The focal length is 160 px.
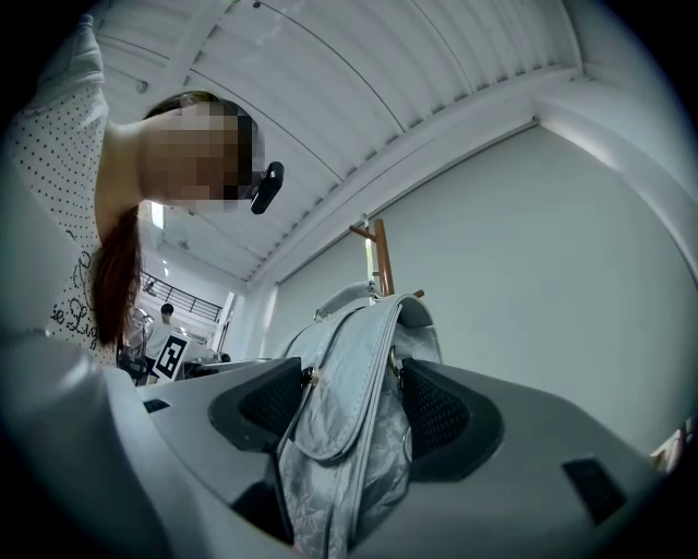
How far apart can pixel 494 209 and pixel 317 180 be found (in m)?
1.48

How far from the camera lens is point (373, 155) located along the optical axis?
1.29 m

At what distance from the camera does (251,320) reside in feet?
6.98

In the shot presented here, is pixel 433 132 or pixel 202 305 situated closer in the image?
pixel 433 132

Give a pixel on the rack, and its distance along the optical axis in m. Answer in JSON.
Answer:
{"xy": [381, 256], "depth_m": 0.437}

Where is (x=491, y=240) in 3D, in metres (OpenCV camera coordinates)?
(0.697, -0.182, 0.655)

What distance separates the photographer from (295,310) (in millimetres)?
1664

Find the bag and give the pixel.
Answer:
(343, 382)

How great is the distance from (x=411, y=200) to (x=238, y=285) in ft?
9.89

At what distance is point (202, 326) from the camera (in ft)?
15.76

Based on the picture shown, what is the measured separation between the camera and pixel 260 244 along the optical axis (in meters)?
2.14

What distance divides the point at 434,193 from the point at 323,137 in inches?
40.59

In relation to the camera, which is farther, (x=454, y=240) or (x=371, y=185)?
(x=371, y=185)

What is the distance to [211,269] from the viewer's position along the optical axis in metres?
2.35

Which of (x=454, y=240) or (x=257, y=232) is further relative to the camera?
(x=257, y=232)

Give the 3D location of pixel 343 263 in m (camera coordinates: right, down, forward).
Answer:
(-0.057, -0.123, 1.424)

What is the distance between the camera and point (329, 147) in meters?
1.23

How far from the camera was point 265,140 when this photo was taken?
1115 mm

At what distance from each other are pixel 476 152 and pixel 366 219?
3.458ft
